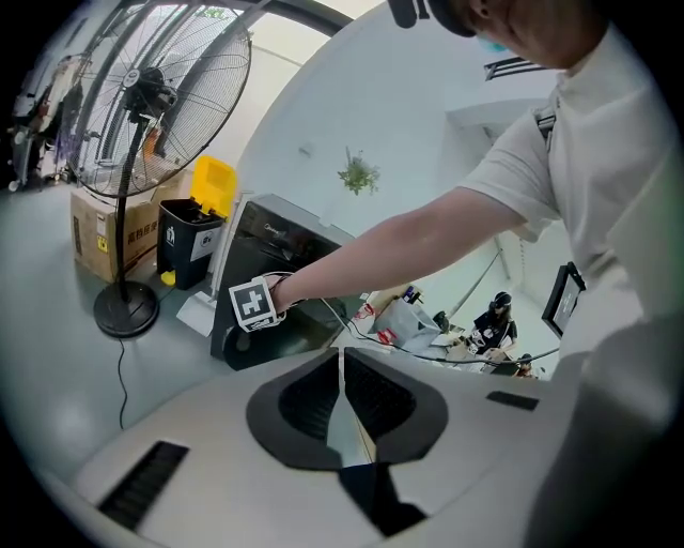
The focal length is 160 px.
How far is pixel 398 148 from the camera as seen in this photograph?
1.077 m

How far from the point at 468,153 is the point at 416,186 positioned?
0.857 metres

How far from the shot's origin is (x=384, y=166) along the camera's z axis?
112.6cm

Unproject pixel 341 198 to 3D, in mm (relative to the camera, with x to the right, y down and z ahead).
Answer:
(-2, -334, 694)

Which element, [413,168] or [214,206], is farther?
[413,168]

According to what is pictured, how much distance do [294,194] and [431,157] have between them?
1.245 meters

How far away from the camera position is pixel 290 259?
52.6cm

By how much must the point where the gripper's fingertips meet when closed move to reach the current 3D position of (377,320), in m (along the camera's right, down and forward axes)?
(0.426, 0.533, 1.776)

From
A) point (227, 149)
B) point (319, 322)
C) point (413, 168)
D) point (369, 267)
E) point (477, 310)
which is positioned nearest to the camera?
point (369, 267)

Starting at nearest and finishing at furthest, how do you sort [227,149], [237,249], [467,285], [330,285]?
1. [330,285]
2. [237,249]
3. [227,149]
4. [467,285]

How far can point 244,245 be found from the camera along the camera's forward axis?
0.470 meters

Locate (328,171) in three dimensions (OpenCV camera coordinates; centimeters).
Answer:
(-9.6, -72.7, 105.8)

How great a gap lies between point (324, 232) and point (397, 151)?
1.097 m

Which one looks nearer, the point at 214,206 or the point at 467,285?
the point at 214,206

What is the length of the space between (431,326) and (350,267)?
1.645m

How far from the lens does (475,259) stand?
90.40 inches

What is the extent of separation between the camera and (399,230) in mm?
201

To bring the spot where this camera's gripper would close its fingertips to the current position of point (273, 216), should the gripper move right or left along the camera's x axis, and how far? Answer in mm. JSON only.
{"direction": "left", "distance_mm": 216}

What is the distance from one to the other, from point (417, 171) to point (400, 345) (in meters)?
1.642

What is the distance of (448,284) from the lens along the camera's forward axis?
2.370 meters

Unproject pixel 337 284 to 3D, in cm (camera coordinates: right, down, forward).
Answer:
(-0.7, 1.8, 24.5)

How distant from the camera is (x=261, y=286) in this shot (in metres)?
0.263

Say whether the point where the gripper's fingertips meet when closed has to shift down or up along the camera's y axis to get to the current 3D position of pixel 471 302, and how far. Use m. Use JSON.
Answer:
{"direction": "down", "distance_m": 0.610}

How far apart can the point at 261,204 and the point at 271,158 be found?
30.40 inches

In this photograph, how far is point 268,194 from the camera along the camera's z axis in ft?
2.361

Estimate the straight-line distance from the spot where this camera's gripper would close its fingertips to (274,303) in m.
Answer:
0.237

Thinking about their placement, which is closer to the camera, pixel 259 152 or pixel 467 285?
pixel 259 152
